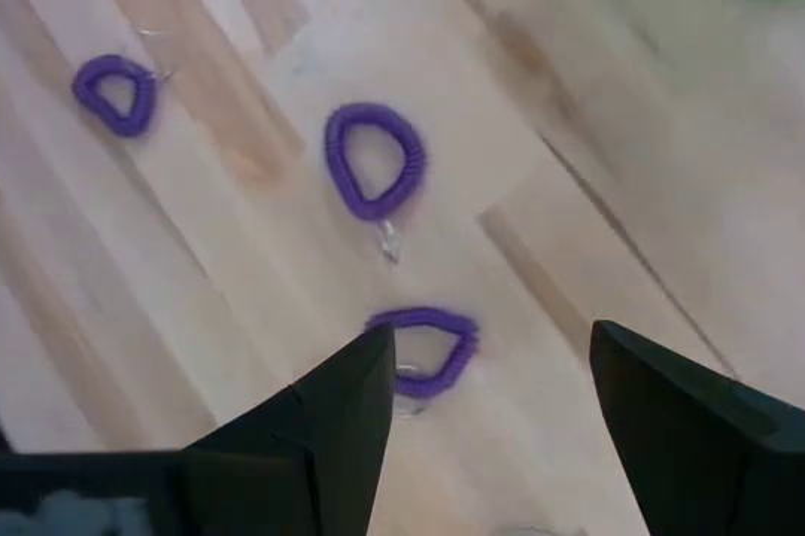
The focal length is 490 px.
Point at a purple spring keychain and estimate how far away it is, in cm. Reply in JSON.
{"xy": [358, 113], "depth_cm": 22.6}
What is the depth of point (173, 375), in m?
0.27
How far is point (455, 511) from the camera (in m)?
0.22
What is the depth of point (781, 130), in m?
0.18
